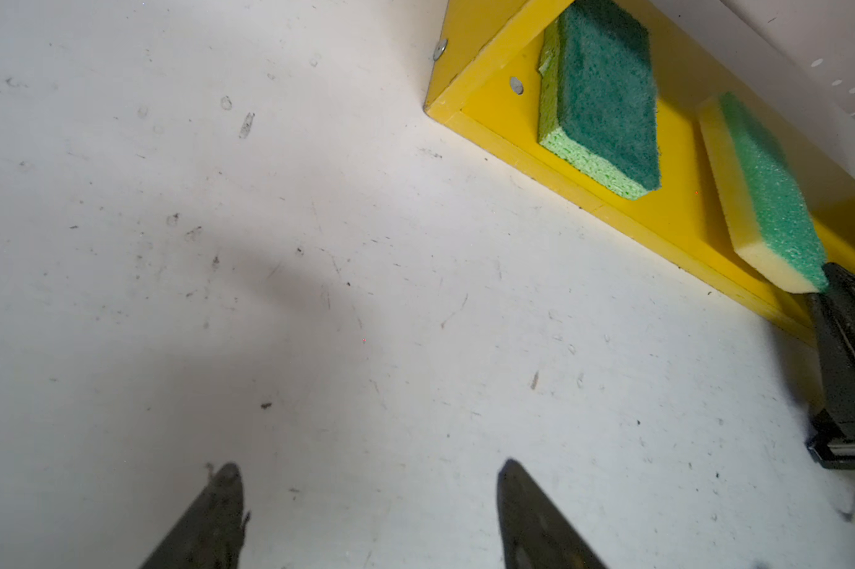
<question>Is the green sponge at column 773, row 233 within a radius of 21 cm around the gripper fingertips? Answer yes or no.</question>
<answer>no</answer>
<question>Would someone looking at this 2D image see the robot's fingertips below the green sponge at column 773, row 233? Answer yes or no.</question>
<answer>yes</answer>
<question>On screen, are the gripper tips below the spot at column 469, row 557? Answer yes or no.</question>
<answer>no</answer>
